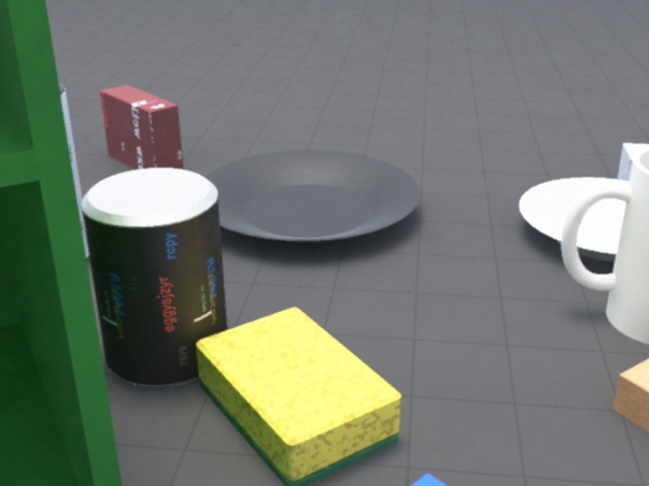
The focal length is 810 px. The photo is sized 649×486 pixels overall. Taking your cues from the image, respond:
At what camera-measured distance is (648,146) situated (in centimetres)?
71.1

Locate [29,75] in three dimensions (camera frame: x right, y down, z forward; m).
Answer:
(-0.089, -0.051, 0.246)

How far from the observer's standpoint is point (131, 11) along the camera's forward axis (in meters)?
1.430

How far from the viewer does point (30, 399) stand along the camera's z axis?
445 mm

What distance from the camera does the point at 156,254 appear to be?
42.7 cm

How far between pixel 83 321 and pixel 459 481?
21.0cm

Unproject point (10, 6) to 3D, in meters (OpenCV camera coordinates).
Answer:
(-0.091, -0.069, 0.236)

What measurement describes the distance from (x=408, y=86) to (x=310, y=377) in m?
0.656

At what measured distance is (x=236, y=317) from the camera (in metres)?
0.537

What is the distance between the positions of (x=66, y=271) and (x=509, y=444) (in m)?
0.255

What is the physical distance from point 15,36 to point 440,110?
2.396 feet

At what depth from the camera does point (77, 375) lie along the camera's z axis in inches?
11.68

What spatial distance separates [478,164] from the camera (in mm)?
778

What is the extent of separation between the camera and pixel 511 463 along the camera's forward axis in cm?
41.2

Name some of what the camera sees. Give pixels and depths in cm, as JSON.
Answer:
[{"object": "plate", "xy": [312, 195], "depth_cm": 70.4}, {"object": "sponge", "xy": [297, 397], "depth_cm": 41.0}]
